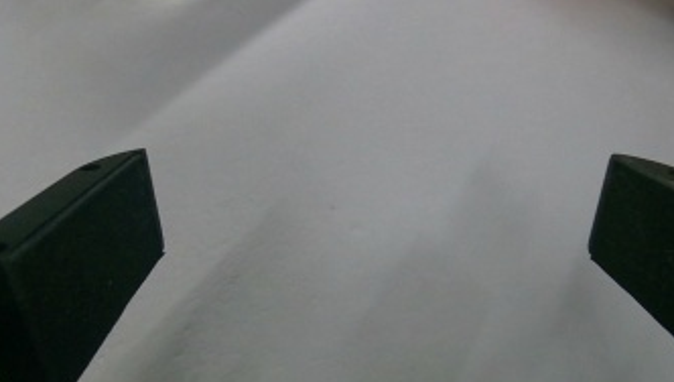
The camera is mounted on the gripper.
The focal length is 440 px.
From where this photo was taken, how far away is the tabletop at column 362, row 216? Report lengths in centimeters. About 12.7 cm from the camera.
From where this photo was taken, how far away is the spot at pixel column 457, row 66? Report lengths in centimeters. About 15.2 cm from the camera.
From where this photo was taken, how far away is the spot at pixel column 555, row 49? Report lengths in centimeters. About 15.5 cm from the camera.
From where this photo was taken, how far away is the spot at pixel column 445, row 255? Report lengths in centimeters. About 12.2 cm from the camera.
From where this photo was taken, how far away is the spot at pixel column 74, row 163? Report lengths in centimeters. About 13.6 cm from the camera.
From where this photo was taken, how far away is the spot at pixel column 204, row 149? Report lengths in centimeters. About 13.8 cm from the camera.
